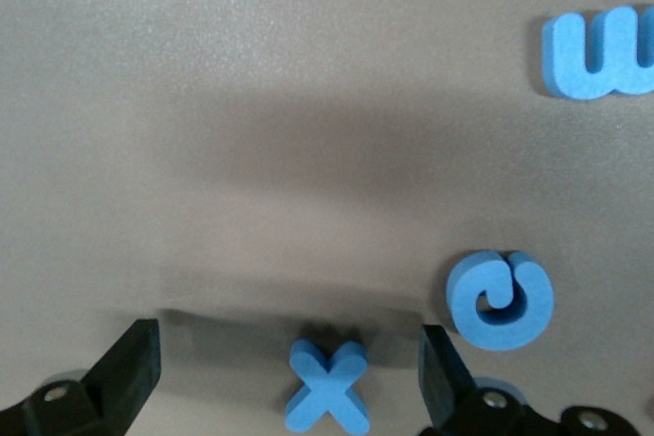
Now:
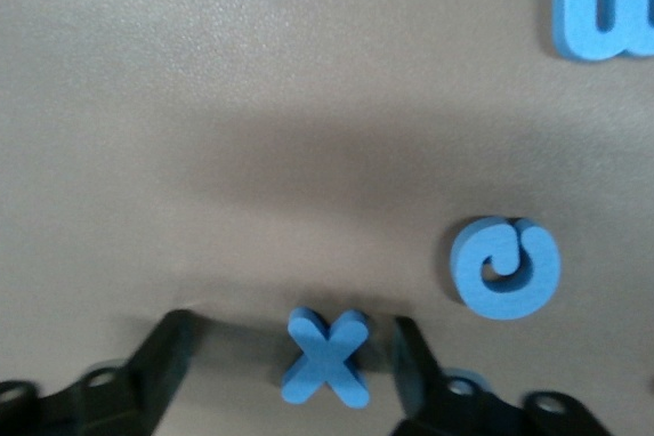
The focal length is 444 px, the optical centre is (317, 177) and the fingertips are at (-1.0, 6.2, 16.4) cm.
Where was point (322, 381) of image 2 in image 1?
[324, 411]
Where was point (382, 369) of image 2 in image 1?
[382, 398]
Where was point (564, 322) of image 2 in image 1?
[559, 350]
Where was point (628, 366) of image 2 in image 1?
[623, 390]
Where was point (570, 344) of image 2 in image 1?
[566, 370]
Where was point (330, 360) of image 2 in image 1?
[331, 391]
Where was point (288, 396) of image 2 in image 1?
[290, 425]
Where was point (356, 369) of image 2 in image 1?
[357, 398]
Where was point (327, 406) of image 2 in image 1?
[329, 434]
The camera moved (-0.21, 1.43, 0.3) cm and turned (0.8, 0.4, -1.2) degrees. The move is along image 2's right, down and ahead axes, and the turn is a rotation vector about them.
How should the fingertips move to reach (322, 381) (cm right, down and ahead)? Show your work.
In image 1: (324, 411)
Lens distortion: small
Without the rotation = (324, 411) rotated by (-0.8, -0.4, 1.2) degrees = (316, 419)
Parallax in y = 419 - 381 = 38 px
Pixels from centre = 419 - 177 = 242 px
Depth = (focal length · move down - pixels from centre · move ahead) / parallax = (444 · 1.43 - 242 · 0.3) / 38 = (634.92 - 72.6) / 38 = 562.32 / 38 = 14.8 cm
Right of the camera = (x - centre x) · depth / focal length = (322 - 317) · 14.8 / 444 = 0.2 cm
Down from the camera = (y - centre y) · depth / focal length = (381 - 177) · 14.8 / 444 = 6.8 cm
From the fingertips = (right, down, depth) - fingertips = (0.2, 6.8, 14.8) - (-1.0, 6.2, 16.4) = (1.2, 0.6, -1.6) cm
Would the fingertips close on that exact spot? yes
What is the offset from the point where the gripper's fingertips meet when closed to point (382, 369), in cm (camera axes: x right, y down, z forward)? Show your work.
In image 1: (382, 398)
Lens distortion: small
Without the rotation = (382, 398) rotated by (-0.8, -0.4, 1.2) degrees = (375, 407)
Parallax in y = 407 - 369 = 38 px
Pixels from centre = 407 - 177 = 230 px
Depth = (focal length · move down - pixels from centre · move ahead) / parallax = (444 · 1.43 - 230 · 0.3) / 38 = (634.92 - 69) / 38 = 565.92 / 38 = 14.9 cm
Right of the camera = (x - centre x) · depth / focal length = (382 - 317) · 14.9 / 444 = 2.2 cm
Down from the camera = (y - centre y) · depth / focal length = (369 - 177) · 14.9 / 444 = 6.4 cm
From the fingertips = (right, down, depth) - fingertips = (2.2, 6.4, 14.9) - (-1.0, 6.2, 16.4) = (3.2, 0.2, -1.5) cm
Would the fingertips close on that exact spot? maybe
